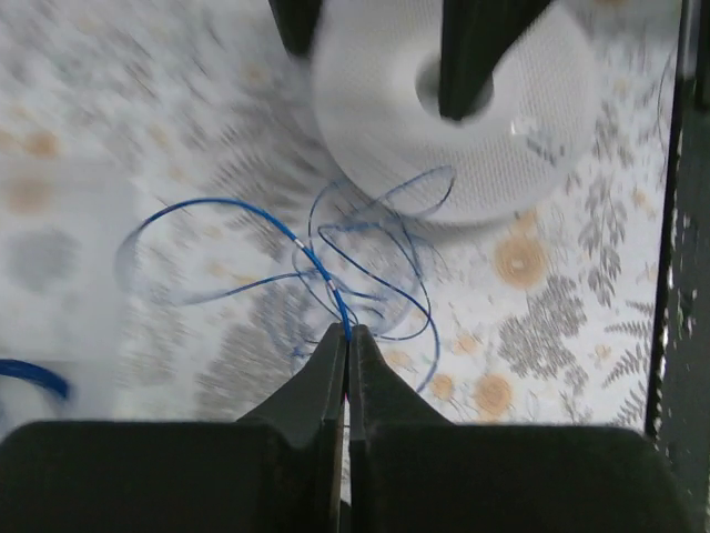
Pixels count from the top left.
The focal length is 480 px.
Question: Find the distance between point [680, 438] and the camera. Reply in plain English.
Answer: The estimated depth of point [680, 438] from the camera is 13.9 in.

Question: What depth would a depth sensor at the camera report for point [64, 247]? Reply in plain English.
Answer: The z-distance from the camera to point [64, 247] is 15.5 in.

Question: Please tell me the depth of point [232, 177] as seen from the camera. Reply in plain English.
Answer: In this image, the depth of point [232, 177] is roughly 15.7 in.

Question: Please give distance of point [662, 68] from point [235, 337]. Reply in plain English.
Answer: The direct distance between point [662, 68] and point [235, 337] works out to 16.6 in.

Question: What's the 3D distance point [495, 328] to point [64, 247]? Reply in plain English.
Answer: In the real scene, point [495, 328] and point [64, 247] are separated by 14.0 in, point to point.

